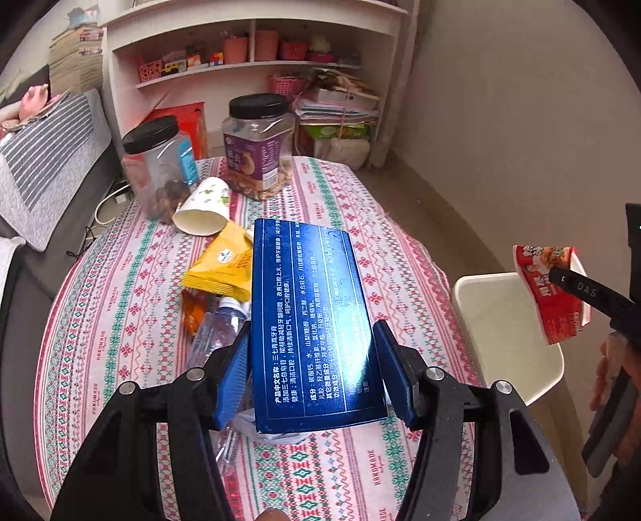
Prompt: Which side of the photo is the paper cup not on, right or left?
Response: right

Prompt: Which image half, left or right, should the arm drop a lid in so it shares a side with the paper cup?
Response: left

